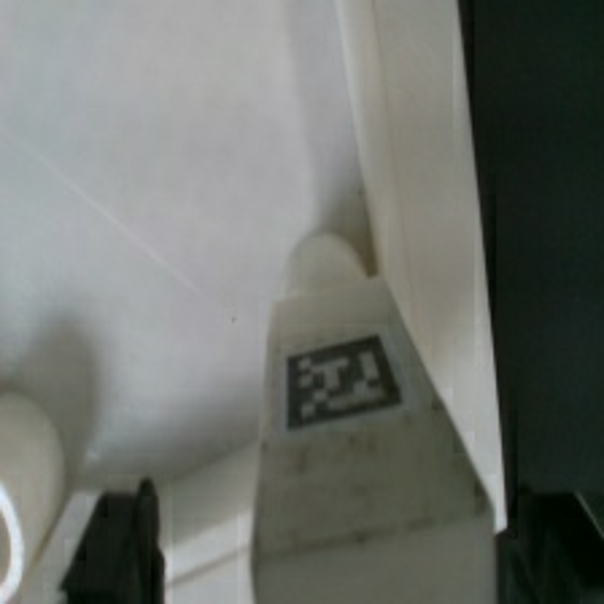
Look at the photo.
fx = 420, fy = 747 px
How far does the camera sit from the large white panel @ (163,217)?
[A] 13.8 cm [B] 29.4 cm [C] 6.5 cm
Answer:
A
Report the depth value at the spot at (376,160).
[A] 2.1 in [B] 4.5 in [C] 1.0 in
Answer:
B
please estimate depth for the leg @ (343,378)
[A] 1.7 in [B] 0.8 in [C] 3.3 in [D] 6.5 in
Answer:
C
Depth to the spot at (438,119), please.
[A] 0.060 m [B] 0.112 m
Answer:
B
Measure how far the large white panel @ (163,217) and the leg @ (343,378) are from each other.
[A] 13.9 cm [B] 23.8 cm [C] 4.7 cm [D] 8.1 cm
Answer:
D
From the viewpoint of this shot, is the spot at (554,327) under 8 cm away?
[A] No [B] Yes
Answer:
A
